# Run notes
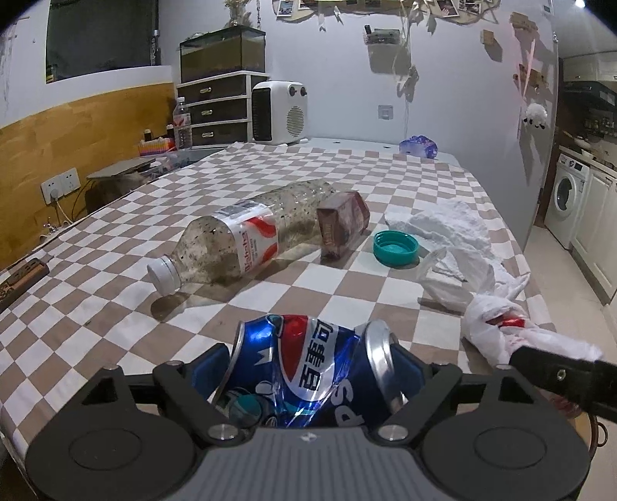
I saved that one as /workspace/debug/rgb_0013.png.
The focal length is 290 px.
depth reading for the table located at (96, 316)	22.4 cm
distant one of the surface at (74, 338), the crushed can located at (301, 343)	the surface at (74, 338)
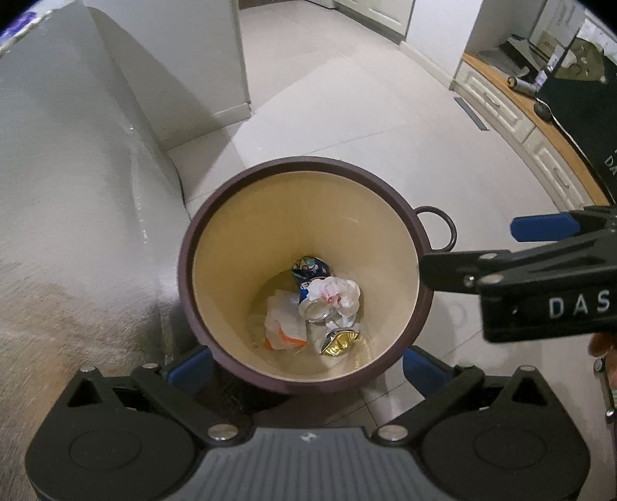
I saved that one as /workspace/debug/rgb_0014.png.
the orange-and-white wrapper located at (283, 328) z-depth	46.3 cm
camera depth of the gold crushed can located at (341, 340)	46.4 cm
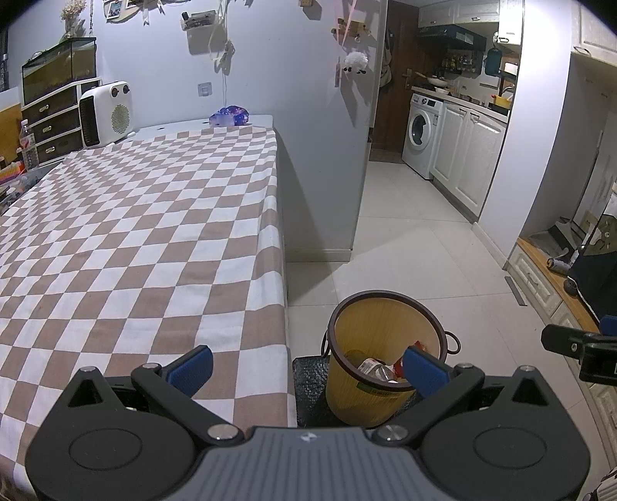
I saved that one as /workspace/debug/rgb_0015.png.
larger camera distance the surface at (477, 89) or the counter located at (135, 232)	the surface at (477, 89)
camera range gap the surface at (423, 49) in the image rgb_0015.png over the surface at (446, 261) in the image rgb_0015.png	66.6 cm
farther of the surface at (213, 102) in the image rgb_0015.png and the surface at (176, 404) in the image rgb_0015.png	the surface at (213, 102) in the image rgb_0015.png
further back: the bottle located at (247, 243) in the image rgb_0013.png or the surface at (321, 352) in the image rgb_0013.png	the bottle located at (247, 243) in the image rgb_0013.png
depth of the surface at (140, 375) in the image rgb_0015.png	8.1 cm
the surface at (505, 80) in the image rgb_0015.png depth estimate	134.5 cm
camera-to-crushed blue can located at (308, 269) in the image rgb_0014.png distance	47.6 cm
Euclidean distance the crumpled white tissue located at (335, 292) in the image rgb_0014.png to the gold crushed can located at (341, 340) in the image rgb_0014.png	8.8 cm
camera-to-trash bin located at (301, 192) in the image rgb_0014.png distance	34.4 cm
